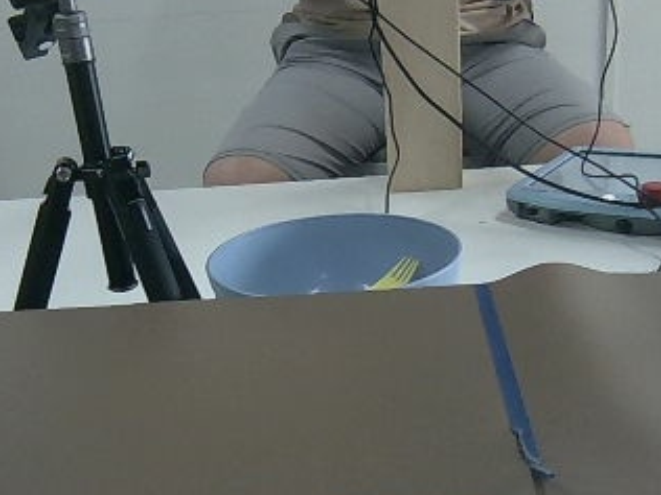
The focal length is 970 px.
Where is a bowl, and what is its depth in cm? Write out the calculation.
Position in the image: (342, 251)
Opposite edges: (207, 260), (460, 246)
Size in the image = √((460 − 207)² + (260 − 246)²) = 253 px
Actual size ≈ 19.7 cm
Distance = focal length × actual size / size in the image = 970 × 19.7 / 253 = 75.5 cm
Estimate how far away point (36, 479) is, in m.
0.466
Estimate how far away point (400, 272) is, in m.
0.809
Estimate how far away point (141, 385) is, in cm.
54.9
